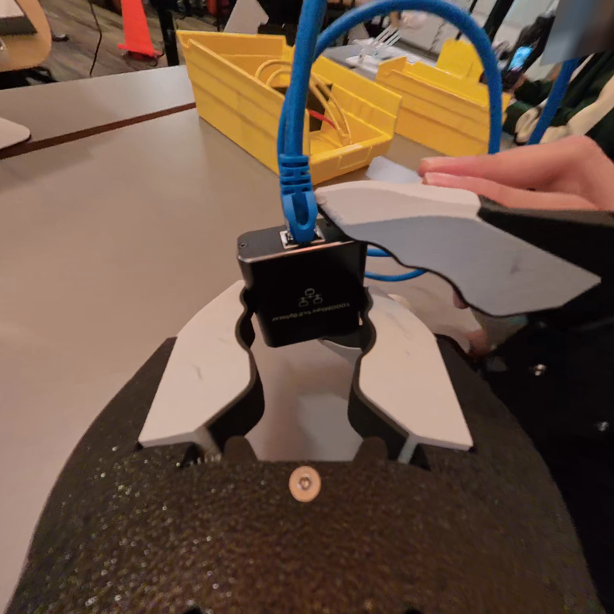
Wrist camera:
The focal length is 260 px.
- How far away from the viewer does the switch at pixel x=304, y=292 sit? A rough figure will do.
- 0.11 meters.
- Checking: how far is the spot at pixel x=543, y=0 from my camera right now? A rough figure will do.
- 3.19 meters.
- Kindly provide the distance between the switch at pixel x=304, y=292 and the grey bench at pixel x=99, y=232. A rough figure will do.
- 0.27 meters.
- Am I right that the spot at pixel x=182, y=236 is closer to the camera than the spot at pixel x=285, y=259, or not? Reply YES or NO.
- NO.
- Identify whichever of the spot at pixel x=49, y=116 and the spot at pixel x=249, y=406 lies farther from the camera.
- The spot at pixel x=49, y=116.
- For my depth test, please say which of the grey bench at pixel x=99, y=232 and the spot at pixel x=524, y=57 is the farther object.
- The spot at pixel x=524, y=57.
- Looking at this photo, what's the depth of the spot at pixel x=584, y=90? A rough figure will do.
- 0.64 meters.
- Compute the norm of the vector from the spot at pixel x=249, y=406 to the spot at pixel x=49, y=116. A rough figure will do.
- 0.55 meters.
